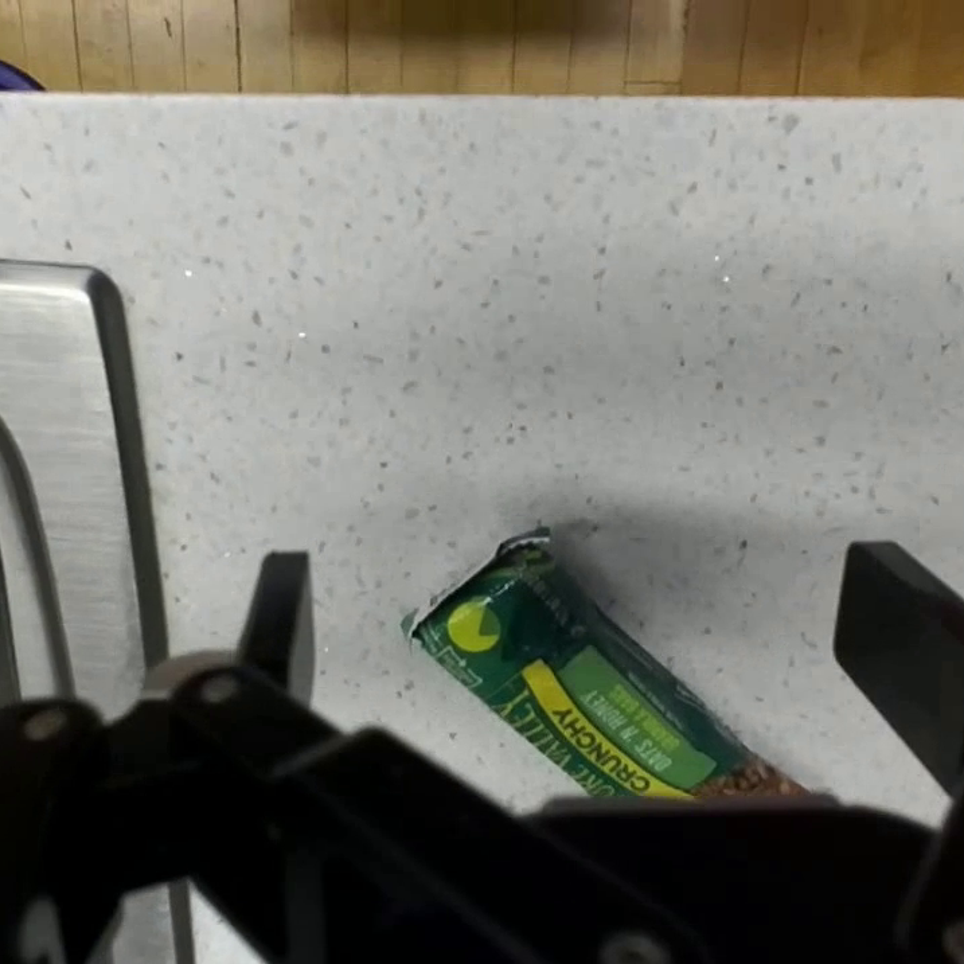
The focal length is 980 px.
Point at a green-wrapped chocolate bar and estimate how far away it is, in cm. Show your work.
Position in the image: (516, 633)
Edge pixels: (551, 759), (653, 659)
Apparent size = sqrt((653 - 551)^2 + (759 - 659)^2) = 143 px
Physical size ≈ 4.0 cm
Distance from the camera = focal length * physical size / apparent size = 980 * 4.0 / 143 = 27.4 cm
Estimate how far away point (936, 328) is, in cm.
24.9
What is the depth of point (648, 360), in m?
0.26
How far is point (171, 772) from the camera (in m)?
0.11
